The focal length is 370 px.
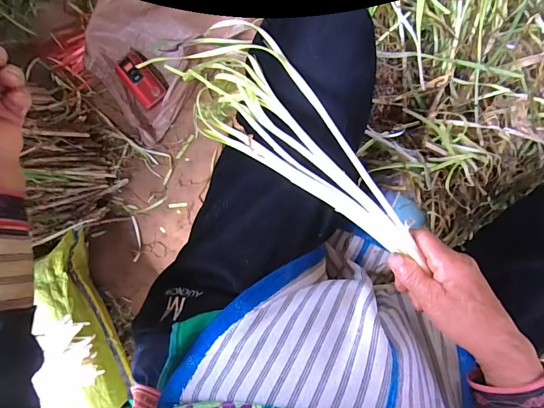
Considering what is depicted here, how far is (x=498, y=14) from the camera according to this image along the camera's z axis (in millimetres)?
617

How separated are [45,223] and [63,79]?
0.990ft

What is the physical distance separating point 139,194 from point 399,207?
0.505 m

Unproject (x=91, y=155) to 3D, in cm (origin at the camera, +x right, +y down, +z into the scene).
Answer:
(-34.4, -9.2, 71.3)

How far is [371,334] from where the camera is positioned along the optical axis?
0.996 ft

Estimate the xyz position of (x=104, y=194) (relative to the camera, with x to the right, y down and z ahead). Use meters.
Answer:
(-0.333, -0.018, 0.743)

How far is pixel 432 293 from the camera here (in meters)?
0.315

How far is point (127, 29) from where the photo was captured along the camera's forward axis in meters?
0.717

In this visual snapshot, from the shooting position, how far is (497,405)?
294mm

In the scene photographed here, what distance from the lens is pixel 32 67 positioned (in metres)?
0.752

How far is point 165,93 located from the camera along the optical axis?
740 mm

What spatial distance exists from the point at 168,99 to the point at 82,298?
401 millimetres

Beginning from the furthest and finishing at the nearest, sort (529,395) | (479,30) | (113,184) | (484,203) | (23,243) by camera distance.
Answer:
1. (113,184)
2. (479,30)
3. (484,203)
4. (23,243)
5. (529,395)

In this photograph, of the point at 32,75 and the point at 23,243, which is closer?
the point at 23,243

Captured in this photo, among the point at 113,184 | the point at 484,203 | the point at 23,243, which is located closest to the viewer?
the point at 23,243

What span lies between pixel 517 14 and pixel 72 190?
33.35 inches

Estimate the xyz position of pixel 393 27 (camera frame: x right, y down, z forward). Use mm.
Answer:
(191, -277, 588)

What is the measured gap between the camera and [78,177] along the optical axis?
26.85 inches

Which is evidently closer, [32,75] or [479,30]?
[479,30]

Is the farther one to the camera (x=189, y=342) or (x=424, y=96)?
(x=424, y=96)

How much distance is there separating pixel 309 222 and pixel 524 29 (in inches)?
22.83

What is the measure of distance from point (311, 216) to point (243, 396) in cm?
17.5

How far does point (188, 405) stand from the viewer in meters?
0.297
